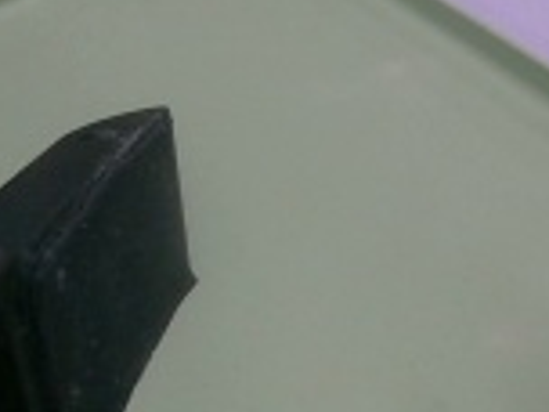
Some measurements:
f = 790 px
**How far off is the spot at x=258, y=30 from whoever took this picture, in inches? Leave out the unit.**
13.5

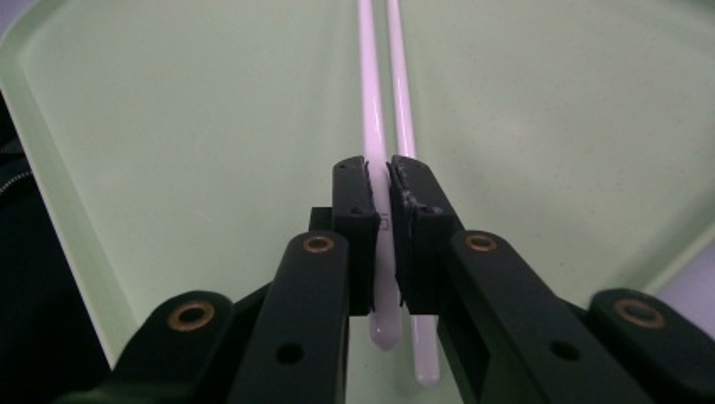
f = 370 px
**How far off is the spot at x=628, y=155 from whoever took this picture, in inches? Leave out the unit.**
4.9

